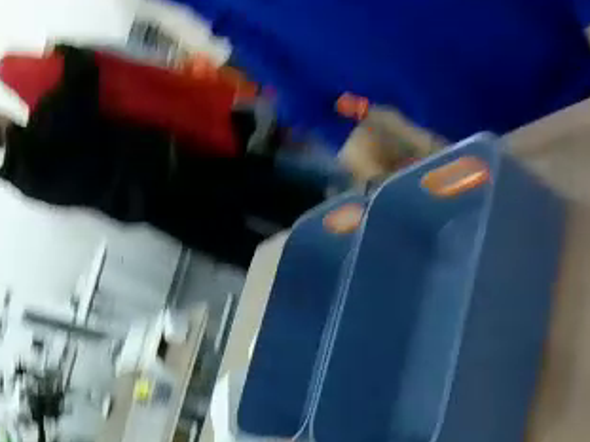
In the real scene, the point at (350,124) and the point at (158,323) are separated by 169.1 centimeters, point to point.
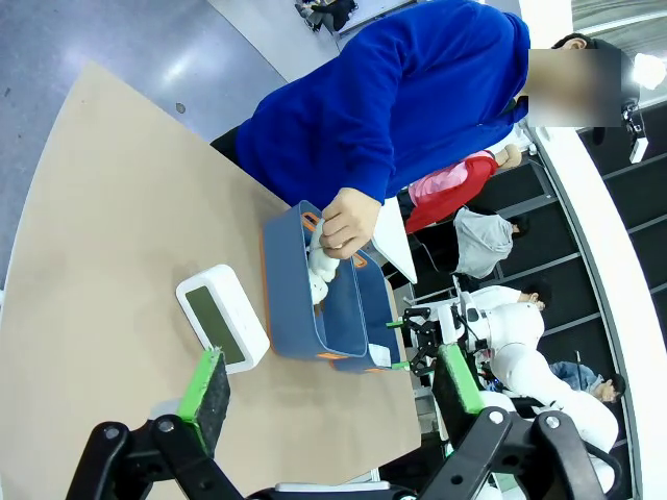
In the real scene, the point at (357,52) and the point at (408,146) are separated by 24.3 centimeters, point to point.
